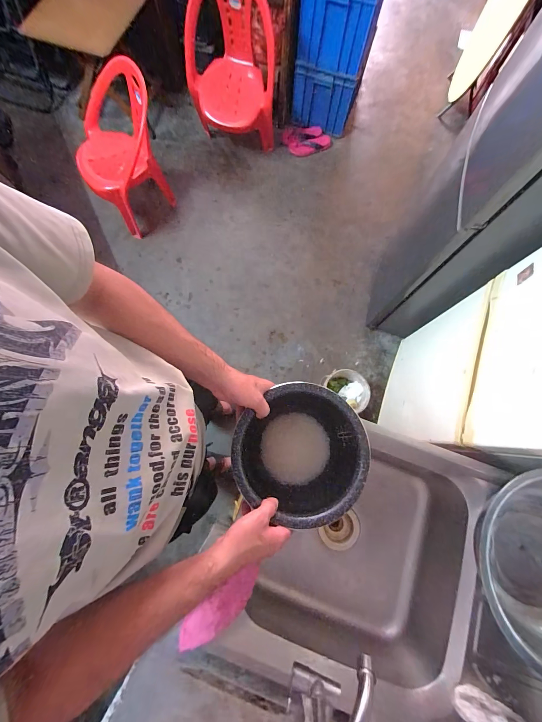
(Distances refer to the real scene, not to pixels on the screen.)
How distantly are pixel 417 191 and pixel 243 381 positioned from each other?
1946 millimetres

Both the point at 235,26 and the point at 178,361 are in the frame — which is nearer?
the point at 178,361

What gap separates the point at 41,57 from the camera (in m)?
1.749

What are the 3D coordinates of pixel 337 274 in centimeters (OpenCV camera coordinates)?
(39.0, -51.1, 169.1)

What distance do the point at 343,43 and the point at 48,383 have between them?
2.107m

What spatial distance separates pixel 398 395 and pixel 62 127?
272.5 cm

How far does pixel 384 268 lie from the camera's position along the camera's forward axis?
164.7 cm

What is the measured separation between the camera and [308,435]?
603mm

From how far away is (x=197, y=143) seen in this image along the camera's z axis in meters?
1.928

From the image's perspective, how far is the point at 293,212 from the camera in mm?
1769

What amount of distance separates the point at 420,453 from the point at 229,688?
571mm

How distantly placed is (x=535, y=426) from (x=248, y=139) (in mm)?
2112

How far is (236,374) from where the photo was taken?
47.3 centimetres

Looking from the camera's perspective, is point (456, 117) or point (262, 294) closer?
point (262, 294)

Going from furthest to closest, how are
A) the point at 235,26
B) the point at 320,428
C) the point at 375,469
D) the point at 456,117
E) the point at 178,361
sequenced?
the point at 456,117 > the point at 235,26 > the point at 375,469 > the point at 320,428 > the point at 178,361

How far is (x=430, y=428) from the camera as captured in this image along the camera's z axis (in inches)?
42.33

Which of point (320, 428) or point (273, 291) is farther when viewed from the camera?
point (273, 291)

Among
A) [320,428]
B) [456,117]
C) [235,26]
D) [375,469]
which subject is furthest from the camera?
[456,117]

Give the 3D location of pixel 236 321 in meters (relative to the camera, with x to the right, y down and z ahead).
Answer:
(-0.185, -0.214, 1.562)

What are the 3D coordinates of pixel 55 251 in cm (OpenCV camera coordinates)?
(-22.2, -11.2, 29.5)

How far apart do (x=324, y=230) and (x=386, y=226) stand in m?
0.376

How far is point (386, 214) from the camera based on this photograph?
1.792 m

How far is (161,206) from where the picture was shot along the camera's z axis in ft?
5.427
